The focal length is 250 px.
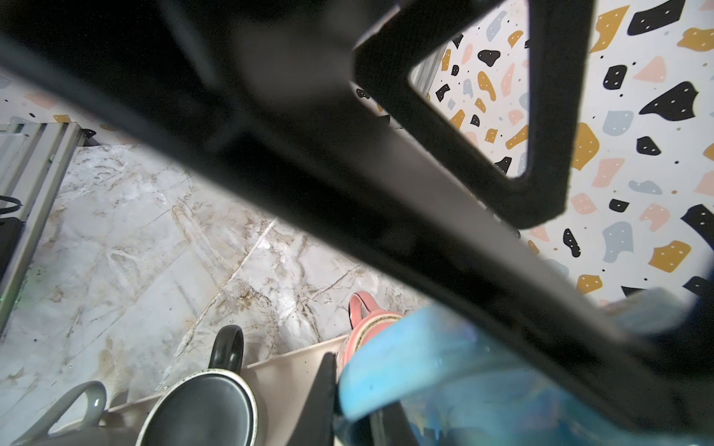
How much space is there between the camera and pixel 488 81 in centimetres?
49.5

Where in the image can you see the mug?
(444, 367)

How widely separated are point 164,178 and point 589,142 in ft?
2.205

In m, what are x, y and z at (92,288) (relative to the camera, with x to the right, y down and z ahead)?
(-0.322, 0.080, 0.312)

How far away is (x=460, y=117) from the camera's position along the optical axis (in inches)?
22.53

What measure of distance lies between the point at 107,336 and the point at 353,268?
0.306m

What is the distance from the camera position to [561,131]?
6.9cm

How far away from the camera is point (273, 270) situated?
368mm

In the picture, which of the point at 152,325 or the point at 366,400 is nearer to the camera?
the point at 366,400

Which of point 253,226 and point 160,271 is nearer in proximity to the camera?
point 160,271

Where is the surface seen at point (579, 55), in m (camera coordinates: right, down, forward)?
(0.056, -0.038, 0.061)

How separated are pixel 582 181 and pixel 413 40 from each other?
0.457 meters

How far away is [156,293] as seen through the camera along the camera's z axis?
0.321 metres

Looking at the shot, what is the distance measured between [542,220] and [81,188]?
0.571m

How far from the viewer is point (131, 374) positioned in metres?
0.270

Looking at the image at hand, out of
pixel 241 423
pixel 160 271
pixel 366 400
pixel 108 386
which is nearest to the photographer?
pixel 366 400

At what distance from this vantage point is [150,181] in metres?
0.420

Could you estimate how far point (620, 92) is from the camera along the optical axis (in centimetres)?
33.0
